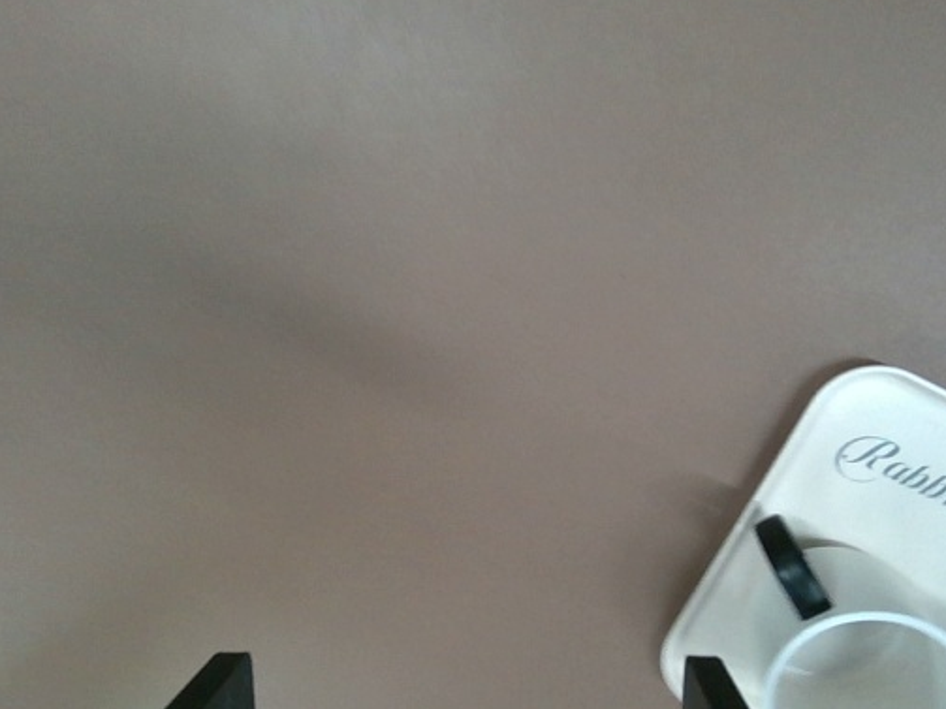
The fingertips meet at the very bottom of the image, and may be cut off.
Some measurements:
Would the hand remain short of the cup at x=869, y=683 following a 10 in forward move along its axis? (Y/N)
N.
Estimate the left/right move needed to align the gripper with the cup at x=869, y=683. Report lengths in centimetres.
Right by 20.1 cm.
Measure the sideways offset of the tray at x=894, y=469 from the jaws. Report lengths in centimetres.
Right by 20.7 cm.
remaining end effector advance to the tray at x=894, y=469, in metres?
0.214 m.
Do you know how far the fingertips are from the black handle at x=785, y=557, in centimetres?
21.7 cm.
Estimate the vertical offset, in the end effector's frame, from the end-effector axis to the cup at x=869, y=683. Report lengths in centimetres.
Down by 9.9 cm.
